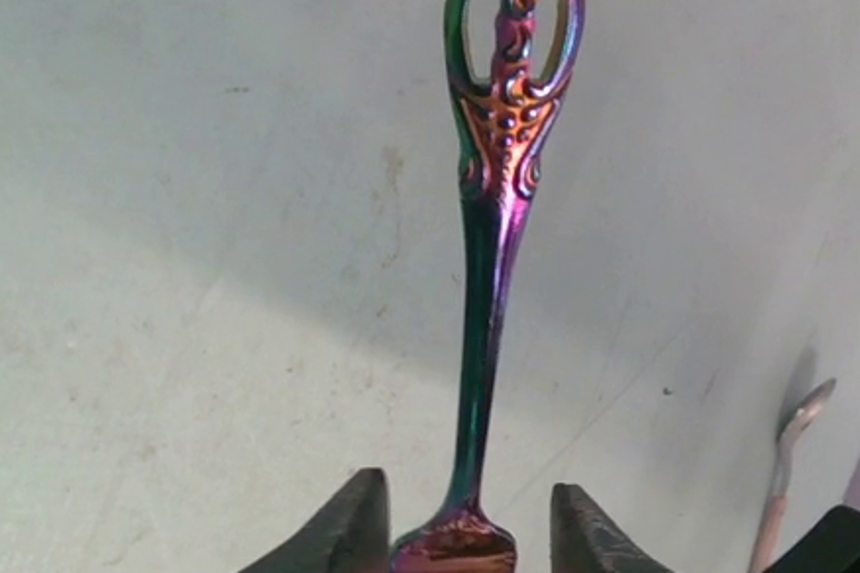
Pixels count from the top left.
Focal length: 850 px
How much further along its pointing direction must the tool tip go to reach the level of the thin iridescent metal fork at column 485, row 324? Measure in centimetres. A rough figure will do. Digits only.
2
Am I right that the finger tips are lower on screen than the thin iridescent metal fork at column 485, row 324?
Yes
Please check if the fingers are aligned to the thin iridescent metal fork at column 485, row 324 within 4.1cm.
Yes
